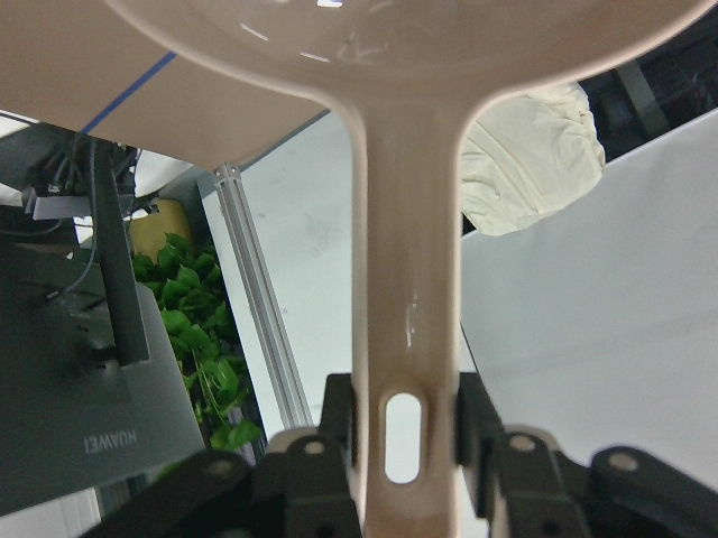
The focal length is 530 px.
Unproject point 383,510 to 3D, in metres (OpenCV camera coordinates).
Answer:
(0.004, 0.068, 0.147)

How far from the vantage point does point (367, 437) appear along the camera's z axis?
0.147 metres

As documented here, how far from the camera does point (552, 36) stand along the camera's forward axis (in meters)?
0.184

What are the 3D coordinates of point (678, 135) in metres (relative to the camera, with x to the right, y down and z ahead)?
(0.938, -0.402, 1.579)

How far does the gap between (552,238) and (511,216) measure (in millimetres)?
155

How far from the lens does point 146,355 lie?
0.698 meters

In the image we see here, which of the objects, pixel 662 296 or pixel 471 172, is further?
pixel 471 172

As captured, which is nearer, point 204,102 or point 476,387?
point 476,387

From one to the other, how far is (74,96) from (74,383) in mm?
337

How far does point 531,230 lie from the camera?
180.2cm

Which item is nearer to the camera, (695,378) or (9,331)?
(9,331)

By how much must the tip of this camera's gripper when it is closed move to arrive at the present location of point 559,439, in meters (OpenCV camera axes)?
(0.571, 0.486, 1.435)

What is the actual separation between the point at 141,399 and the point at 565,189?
1364mm

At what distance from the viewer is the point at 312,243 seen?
196.3 centimetres

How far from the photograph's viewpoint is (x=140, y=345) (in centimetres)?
69.9

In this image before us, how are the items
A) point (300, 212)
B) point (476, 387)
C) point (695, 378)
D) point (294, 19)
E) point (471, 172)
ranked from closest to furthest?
1. point (476, 387)
2. point (294, 19)
3. point (695, 378)
4. point (471, 172)
5. point (300, 212)

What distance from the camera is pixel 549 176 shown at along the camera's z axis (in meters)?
1.640

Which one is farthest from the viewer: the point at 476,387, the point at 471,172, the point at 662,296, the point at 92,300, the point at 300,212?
the point at 300,212

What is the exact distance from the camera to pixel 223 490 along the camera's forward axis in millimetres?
97

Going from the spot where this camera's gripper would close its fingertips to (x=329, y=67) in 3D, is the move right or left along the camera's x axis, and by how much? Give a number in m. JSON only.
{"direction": "left", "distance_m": 0.025}

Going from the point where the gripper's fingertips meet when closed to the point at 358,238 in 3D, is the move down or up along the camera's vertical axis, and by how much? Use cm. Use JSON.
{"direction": "up", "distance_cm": 4.7}

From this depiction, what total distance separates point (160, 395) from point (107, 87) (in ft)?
1.448

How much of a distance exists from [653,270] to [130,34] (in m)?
1.499

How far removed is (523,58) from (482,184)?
1.611 metres

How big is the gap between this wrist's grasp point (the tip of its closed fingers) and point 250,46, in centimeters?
12.5

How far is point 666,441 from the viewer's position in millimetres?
1422

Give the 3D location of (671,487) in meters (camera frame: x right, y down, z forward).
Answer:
(0.054, 0.039, 0.093)
